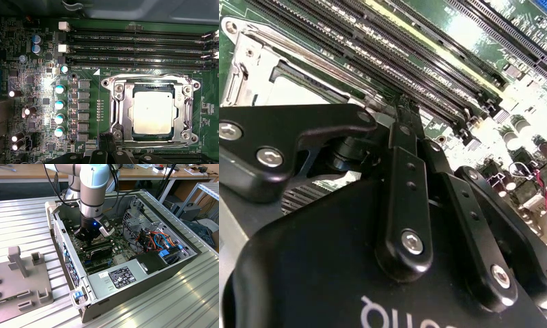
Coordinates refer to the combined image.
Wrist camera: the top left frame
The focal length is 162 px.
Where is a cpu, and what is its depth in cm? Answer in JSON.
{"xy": [152, 112], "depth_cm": 16.1}
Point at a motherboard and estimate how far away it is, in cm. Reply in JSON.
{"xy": [29, 67], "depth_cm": 16.1}
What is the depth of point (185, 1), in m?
0.13
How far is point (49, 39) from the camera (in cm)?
16.1
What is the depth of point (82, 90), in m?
0.16
